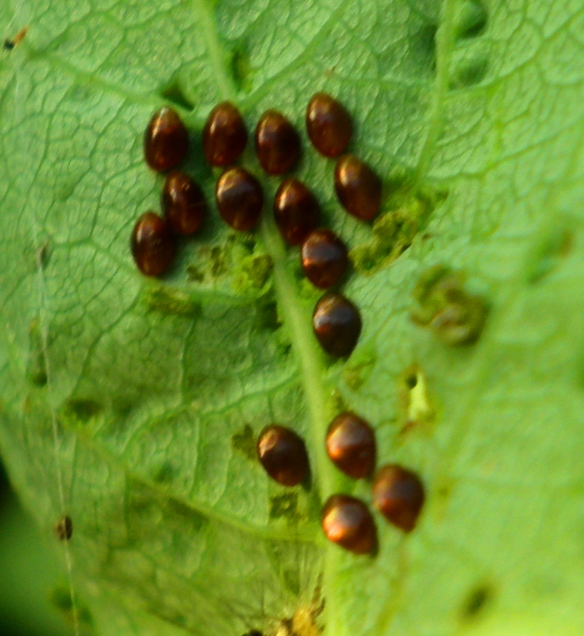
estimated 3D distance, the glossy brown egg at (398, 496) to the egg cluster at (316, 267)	0.5 cm
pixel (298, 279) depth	2.8 cm
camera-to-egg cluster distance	2.7 cm
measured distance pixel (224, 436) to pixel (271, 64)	0.8 cm
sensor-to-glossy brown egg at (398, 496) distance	2.6 cm
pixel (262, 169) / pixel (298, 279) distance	0.3 cm
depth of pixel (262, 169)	2.8 cm
